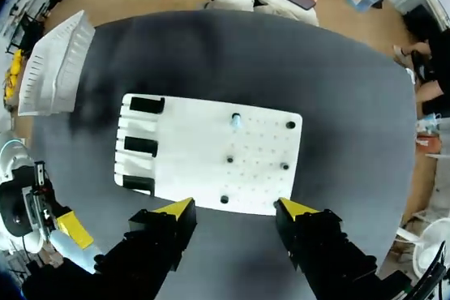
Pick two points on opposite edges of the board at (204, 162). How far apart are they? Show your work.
True size ≈ 15.9 cm
Edge pixels: (199, 206), (213, 101)
Size in pixels = sqrt((213 - 199)^2 + (206 - 101)^2) = 106 px
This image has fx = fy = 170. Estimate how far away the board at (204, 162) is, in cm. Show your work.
Depth = focal length * true size / size in pixels = 170 * 15.9 / 106 = 25.5 cm
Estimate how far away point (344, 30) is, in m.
1.04
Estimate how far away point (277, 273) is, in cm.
25.2
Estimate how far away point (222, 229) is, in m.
0.25
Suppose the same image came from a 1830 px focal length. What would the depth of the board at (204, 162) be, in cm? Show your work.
Depth = focal length * true size / size in pixels = 1830 * 15.9 / 106 = 274.5 cm
